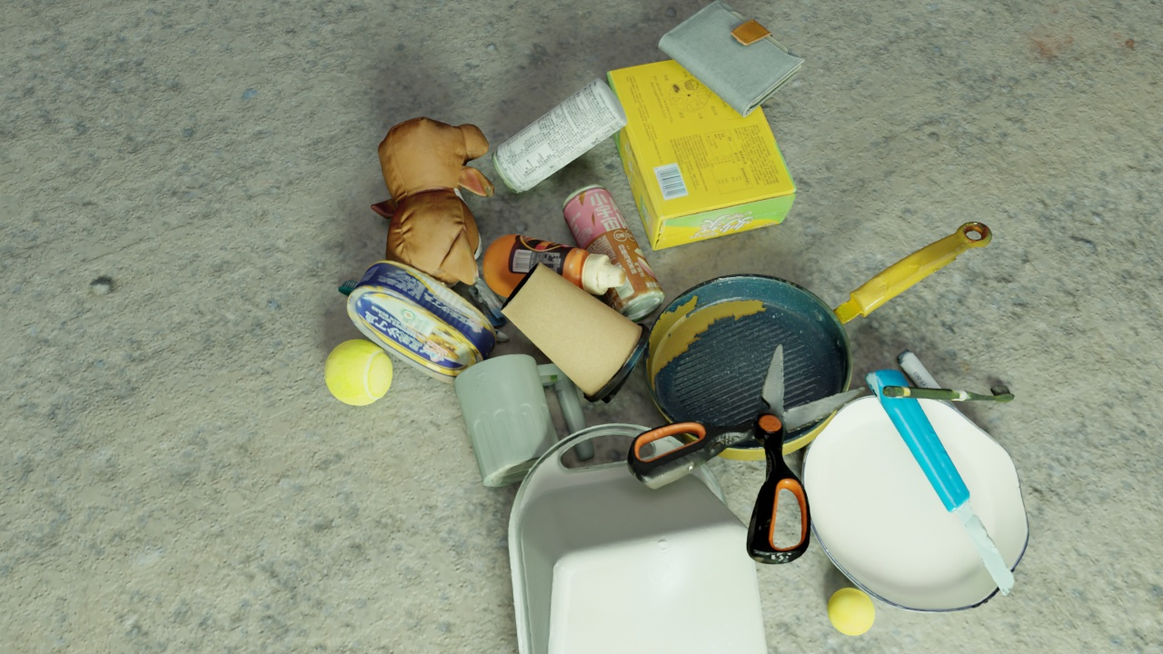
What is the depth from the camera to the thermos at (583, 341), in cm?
80.4
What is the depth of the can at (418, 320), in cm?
81.5
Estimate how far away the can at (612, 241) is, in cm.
88.3
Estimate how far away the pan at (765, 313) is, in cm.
80.8
